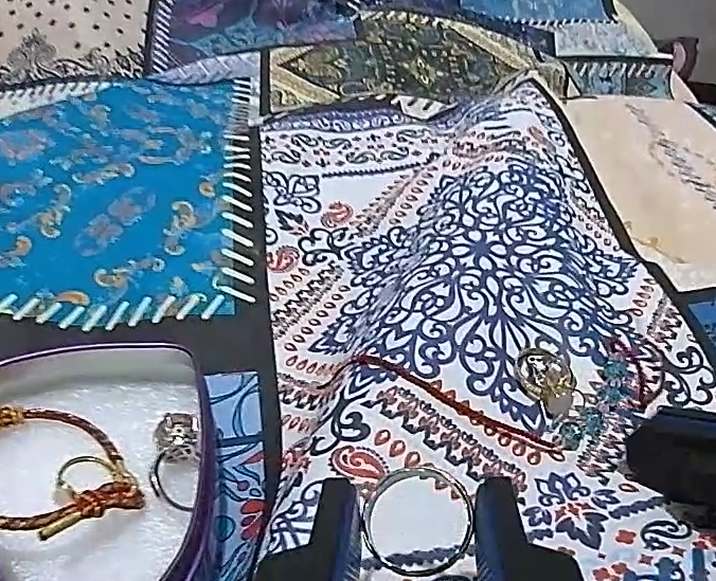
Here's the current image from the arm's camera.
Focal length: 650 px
Estimate how far the spot at pixel (197, 419) lies from the spot at pixel (272, 71) in the physical scene.
336 mm
Which sits further from the lens, the spot at pixel (712, 289) or the spot at pixel (197, 419)?
the spot at pixel (712, 289)
How far is the spot at pixel (619, 24) from where the picture was taken?
688 mm
From the viewpoint of this shot, is the spot at pixel (272, 71) under 200 mm away?
nope
Tell me the distance from the viewpoint to the spot at pixel (83, 368).
200 mm
Which is further into the scene, the spot at pixel (350, 227) or the spot at pixel (710, 137)?
the spot at pixel (710, 137)
Estimate how far the spot at pixel (619, 24) lies from the spot at pixel (350, 227) in the physical scene.
572 mm
